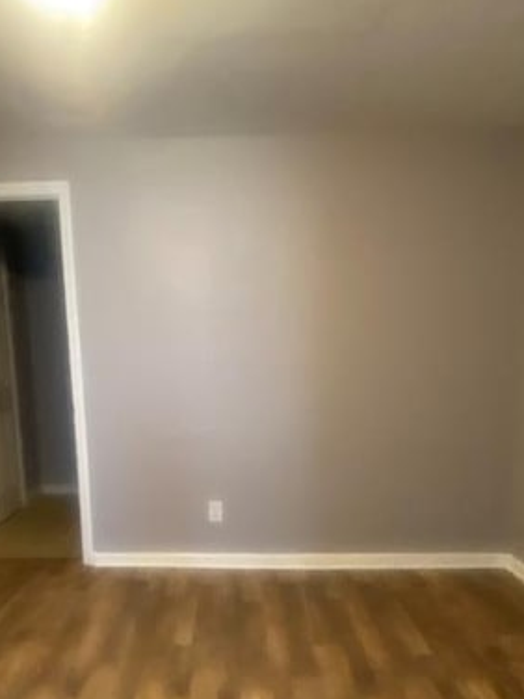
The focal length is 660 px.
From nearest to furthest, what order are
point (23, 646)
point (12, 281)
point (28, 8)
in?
1. point (28, 8)
2. point (23, 646)
3. point (12, 281)

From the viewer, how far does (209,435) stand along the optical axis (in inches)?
150

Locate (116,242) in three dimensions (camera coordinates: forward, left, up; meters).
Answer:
(3.82, 0.82, 0.55)

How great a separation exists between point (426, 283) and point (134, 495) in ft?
6.68

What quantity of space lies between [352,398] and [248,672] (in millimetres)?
1738

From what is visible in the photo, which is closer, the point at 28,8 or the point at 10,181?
the point at 28,8

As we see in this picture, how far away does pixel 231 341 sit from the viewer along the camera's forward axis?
3.81m

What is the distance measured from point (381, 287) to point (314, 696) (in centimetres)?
226

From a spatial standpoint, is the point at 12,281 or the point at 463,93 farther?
the point at 12,281

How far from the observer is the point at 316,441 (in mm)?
3815

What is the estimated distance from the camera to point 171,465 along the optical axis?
12.5 ft

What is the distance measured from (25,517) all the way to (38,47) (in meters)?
3.60

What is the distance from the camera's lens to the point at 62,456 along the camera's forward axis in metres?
6.09

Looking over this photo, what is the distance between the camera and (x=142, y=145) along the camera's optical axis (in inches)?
151

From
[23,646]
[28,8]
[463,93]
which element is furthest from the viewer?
[463,93]

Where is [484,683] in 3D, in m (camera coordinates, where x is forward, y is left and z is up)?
(2.51, -0.89, -1.34)

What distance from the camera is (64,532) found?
15.2 feet

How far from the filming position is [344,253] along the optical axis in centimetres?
385

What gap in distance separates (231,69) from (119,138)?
41.7 inches

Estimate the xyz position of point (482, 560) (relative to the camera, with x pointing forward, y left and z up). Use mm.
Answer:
(3852, -1300, -1269)

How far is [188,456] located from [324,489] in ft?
2.67

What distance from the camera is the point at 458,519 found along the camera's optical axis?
152 inches

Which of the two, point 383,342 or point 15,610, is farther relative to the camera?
point 383,342
